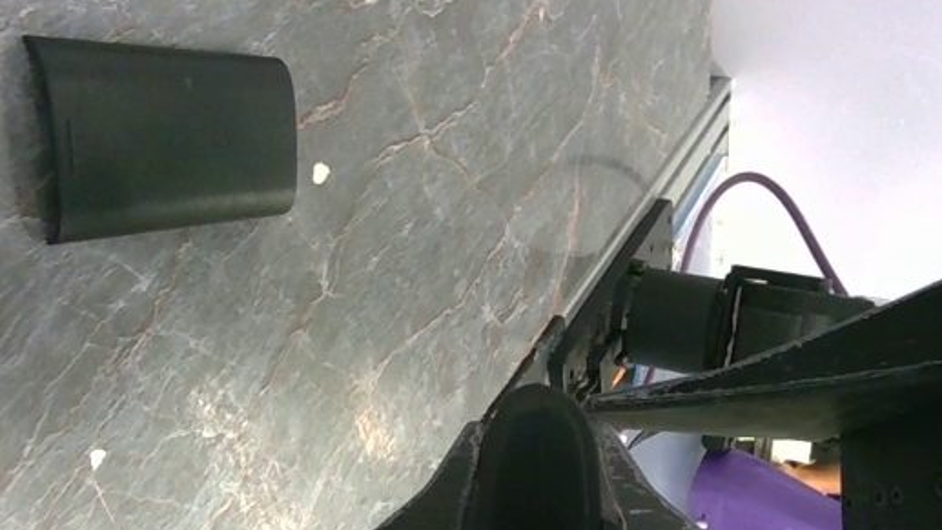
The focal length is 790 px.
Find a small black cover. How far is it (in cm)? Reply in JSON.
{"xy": [172, 117], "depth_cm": 17.0}
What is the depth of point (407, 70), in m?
0.258
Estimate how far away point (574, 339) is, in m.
0.435
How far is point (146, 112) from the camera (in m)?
0.165
